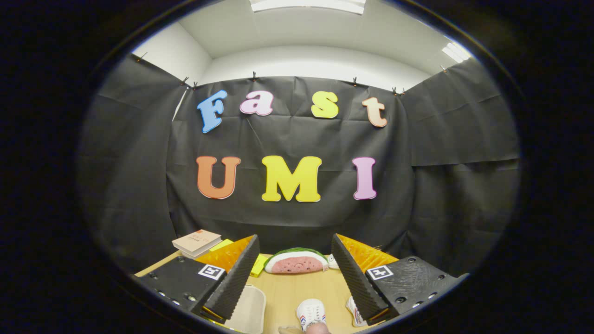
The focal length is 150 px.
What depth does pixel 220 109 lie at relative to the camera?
93.6cm

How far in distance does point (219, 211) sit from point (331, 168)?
79.6 cm

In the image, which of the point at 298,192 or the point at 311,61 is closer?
the point at 298,192

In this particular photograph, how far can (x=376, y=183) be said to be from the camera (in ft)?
2.991

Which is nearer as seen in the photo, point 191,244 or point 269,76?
point 191,244

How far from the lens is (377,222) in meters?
0.888

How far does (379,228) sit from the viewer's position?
2.882ft

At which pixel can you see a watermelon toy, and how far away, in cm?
(297, 261), 54.6 cm

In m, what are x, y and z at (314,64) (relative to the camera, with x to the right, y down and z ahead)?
(0.123, -1.139, 1.056)

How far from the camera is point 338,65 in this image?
1.066 m

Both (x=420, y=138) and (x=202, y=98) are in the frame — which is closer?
(x=420, y=138)

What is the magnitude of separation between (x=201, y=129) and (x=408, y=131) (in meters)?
1.620

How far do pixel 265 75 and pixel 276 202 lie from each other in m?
1.183

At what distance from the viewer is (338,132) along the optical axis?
0.962 metres

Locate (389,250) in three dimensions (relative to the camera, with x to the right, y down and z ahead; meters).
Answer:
(0.680, 0.712, 0.833)

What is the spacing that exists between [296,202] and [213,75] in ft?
5.280

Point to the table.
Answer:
(297, 290)

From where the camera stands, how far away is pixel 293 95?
0.979 m

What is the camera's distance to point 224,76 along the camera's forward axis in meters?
1.004
